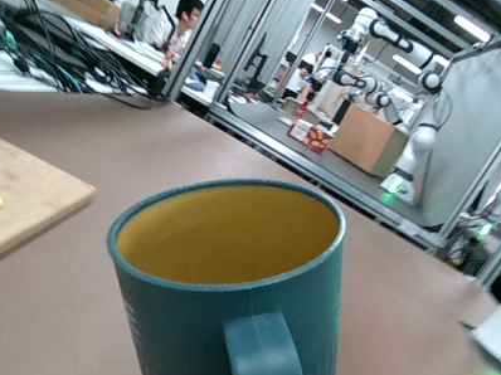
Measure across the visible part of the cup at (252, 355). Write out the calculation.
Real span ≈ 6.8 cm
Edge pixels: (135, 348), (335, 360)
Apparent span = √((335 − 135)² + (360 − 348)²) = 200 px
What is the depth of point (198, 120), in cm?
148.2
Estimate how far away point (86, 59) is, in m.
1.15
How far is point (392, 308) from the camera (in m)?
0.86
